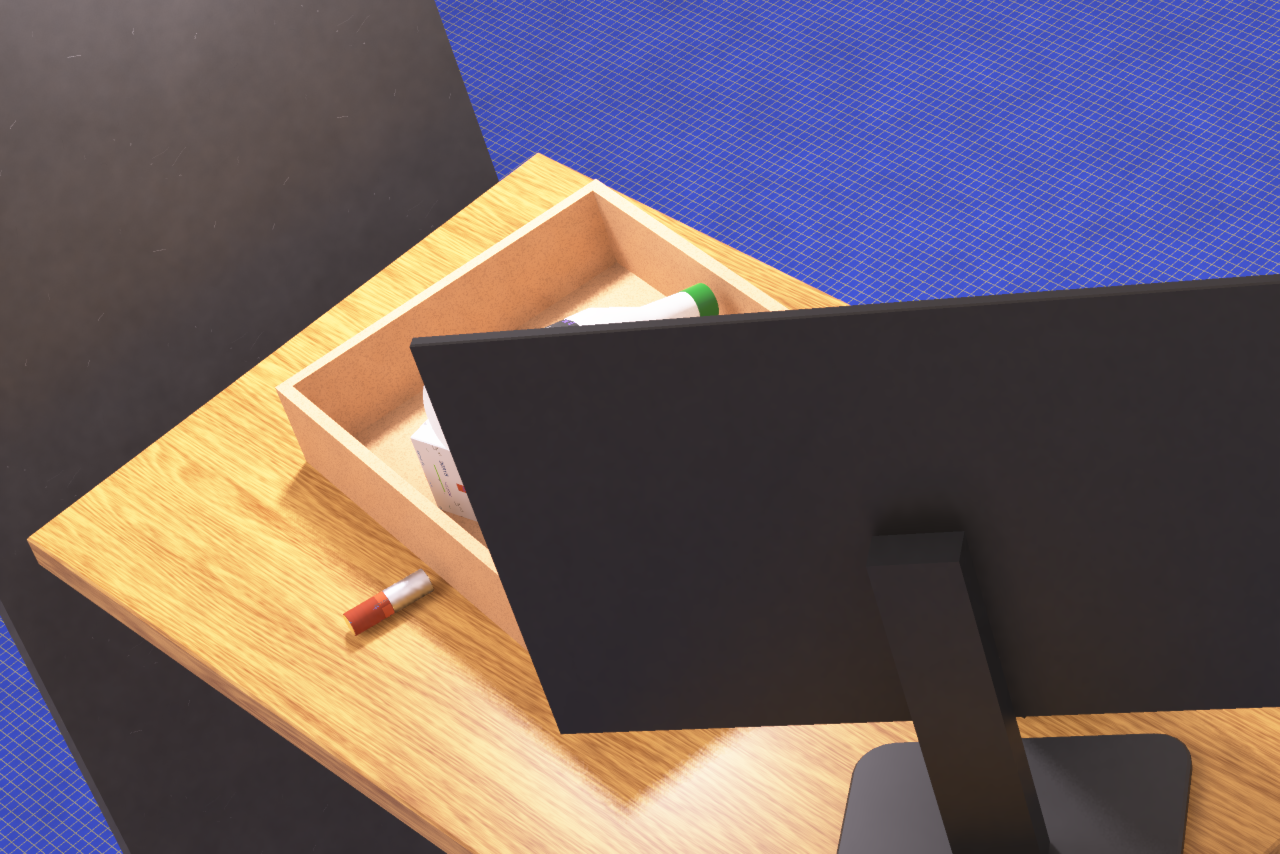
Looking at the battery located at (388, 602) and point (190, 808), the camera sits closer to the battery located at (388, 602).
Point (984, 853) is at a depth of 2.29 meters.
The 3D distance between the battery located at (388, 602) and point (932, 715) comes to 0.55 meters.
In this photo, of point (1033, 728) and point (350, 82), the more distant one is point (350, 82).
